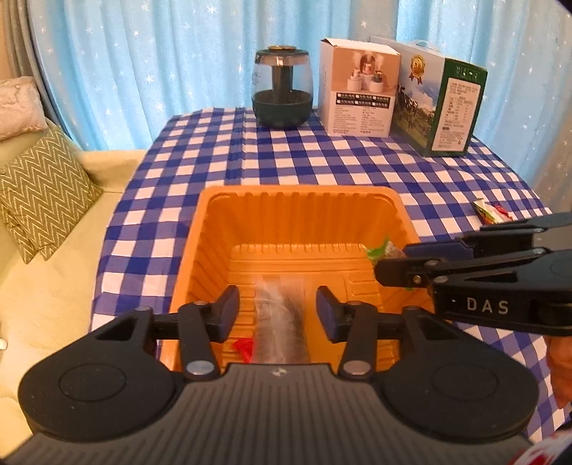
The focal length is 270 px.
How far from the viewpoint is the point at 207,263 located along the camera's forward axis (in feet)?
0.762

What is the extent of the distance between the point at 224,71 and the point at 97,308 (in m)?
0.738

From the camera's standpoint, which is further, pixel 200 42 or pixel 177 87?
pixel 177 87

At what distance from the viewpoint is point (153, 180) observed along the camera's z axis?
0.393 m

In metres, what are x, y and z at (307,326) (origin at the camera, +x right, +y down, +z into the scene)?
(0.027, 0.093, 0.235)

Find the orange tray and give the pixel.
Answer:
[300,195]

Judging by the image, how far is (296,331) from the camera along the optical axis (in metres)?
0.221

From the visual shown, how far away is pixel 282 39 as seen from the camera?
61.3 cm

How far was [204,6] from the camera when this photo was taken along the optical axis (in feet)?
1.820

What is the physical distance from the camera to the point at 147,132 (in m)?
0.908

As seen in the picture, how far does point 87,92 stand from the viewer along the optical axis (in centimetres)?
77.2

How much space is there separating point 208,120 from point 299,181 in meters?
0.313

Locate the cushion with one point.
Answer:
(43, 186)

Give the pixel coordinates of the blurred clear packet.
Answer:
[281,322]

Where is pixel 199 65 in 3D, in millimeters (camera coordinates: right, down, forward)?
(-250, -507, 706)

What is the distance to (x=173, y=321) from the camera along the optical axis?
9.0 cm

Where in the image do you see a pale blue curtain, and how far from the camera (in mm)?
(161, 64), 696 mm

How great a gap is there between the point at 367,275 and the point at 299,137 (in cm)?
31.6

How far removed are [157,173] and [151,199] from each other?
0.233ft

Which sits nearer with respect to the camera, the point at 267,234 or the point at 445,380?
the point at 445,380

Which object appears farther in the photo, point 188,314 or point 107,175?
point 107,175
